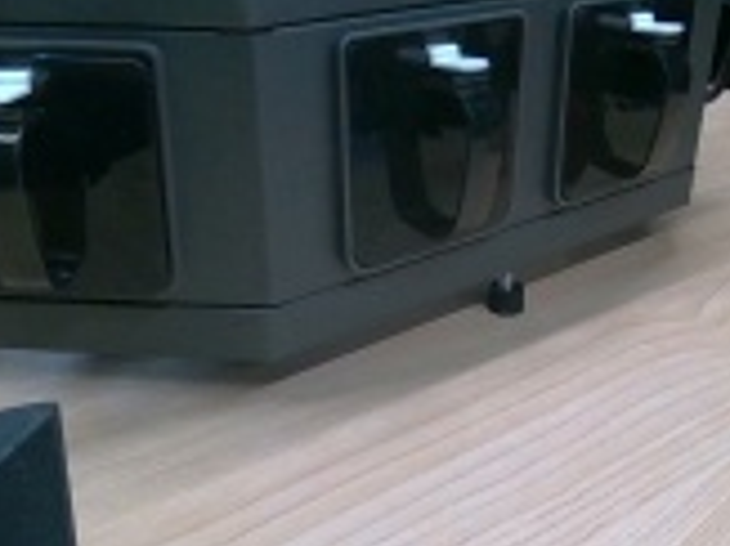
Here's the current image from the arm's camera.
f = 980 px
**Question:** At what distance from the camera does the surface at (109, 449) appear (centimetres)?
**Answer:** ~36.8 centimetres

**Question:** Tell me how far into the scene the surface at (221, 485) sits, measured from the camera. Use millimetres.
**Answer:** ~350 millimetres

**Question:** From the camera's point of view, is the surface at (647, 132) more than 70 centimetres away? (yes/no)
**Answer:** no

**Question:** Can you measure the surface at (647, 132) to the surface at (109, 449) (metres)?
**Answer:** ~0.290 metres

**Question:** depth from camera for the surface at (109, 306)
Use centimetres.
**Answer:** ~38.9 centimetres

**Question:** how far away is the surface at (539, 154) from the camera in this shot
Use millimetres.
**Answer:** ~449 millimetres

